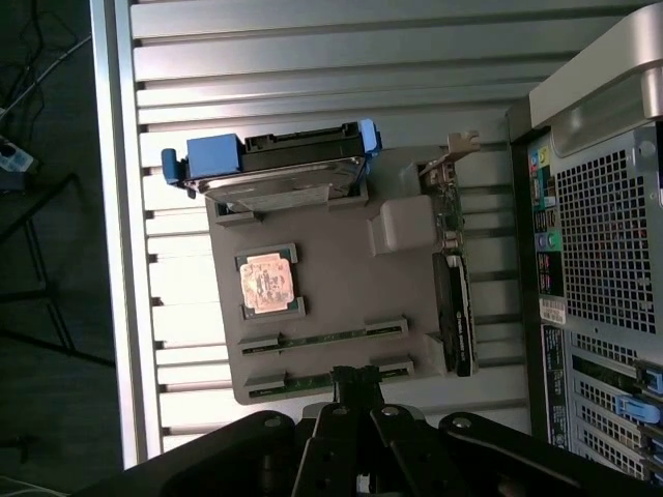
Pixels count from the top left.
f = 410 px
**Give the depth of the blue caddy at [211, 157] relative to the camera.**
About 21.2 cm

**Give me the depth of the surface at [204, 113].**
About 37.4 cm

**How far from the camera would you say the surface at [85, 368] is?**
About 121.1 cm

**please estimate depth for the surface at [150, 215]**
About 37.7 cm

**Is the surface at [616, 118] nearer than 12 cm to the camera or not? Return a boolean.**
False

**What is the Euclidean distance between the blue caddy at [211, 157] and the surface at [583, 29]?**
About 37.2 cm

**What's the camera depth reading for the surface at [583, 29]?**
About 37.3 cm

**Would you say the surface at [655, 144] sits under 40 cm away from the camera? Return a boolean.**
True

